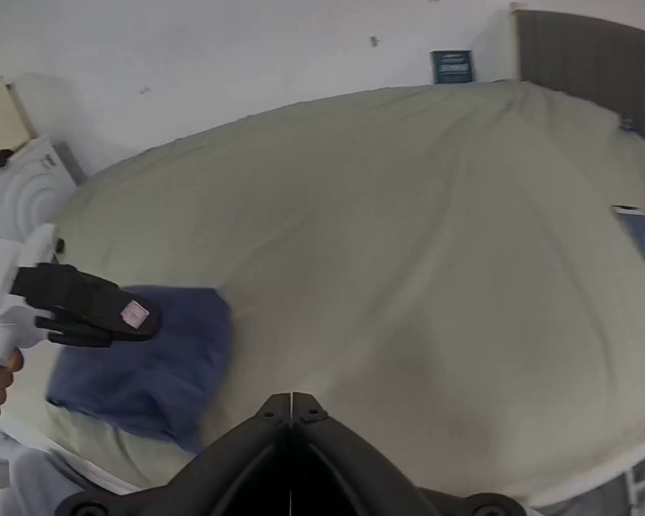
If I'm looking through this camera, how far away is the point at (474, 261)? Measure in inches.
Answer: 11.4 inches
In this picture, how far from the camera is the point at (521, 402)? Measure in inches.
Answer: 7.1 inches
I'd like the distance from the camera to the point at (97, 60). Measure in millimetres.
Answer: 865 millimetres
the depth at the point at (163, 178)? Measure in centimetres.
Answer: 69.1 centimetres
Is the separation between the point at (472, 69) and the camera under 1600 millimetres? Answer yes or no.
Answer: Yes
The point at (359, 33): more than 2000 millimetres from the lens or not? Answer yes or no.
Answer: No
